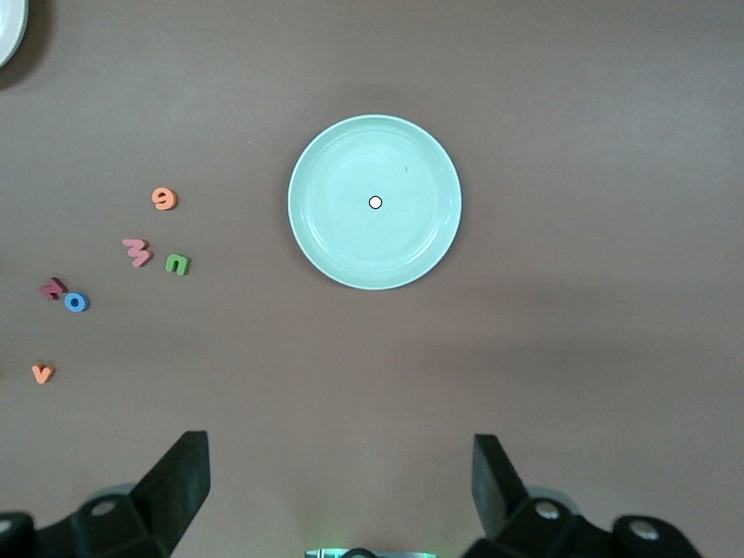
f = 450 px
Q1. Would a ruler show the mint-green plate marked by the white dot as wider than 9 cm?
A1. Yes.

